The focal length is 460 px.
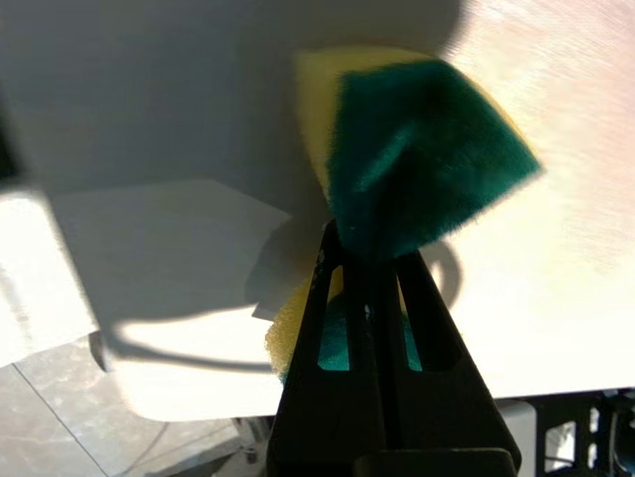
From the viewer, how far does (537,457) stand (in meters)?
0.49

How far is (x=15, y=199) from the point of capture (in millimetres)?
232

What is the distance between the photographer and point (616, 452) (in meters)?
0.51

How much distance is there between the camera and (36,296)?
10.14 inches

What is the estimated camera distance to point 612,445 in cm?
51.7

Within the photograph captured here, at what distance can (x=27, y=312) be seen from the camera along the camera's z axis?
260mm

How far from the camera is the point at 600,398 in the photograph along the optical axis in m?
0.52
